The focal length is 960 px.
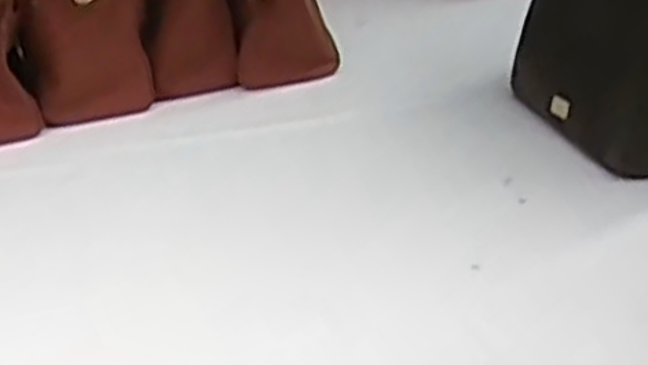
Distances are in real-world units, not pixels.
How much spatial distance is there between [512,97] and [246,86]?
12.02 inches

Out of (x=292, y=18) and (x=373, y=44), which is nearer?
(x=292, y=18)

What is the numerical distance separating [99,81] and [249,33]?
176 mm

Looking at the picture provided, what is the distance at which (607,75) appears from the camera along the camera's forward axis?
0.870m

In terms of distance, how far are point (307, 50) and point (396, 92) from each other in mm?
111

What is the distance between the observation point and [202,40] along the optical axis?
3.473 feet

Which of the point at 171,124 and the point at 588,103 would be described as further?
the point at 171,124

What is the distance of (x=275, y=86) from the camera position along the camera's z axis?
3.633ft

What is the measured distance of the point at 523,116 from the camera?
940 millimetres

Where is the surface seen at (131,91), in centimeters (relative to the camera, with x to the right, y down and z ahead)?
(-21.1, -10.0, 104.7)

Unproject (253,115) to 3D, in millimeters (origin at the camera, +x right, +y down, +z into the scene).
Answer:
(-80, -77, 1093)

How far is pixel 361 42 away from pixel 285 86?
0.503 ft

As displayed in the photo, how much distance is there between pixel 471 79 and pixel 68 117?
436 millimetres

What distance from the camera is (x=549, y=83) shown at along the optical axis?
0.950m

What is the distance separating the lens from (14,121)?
100.6 cm

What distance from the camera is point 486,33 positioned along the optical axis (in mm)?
1124

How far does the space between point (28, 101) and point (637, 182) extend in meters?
0.613

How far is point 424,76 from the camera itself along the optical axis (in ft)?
3.524

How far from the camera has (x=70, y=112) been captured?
1033 mm

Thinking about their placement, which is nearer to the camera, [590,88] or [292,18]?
[590,88]

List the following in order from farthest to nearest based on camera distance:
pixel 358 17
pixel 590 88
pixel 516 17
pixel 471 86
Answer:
pixel 358 17, pixel 516 17, pixel 471 86, pixel 590 88

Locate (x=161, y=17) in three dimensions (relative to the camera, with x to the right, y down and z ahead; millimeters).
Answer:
(-185, -188, 1088)

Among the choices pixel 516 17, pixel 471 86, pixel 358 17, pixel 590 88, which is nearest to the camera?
pixel 590 88
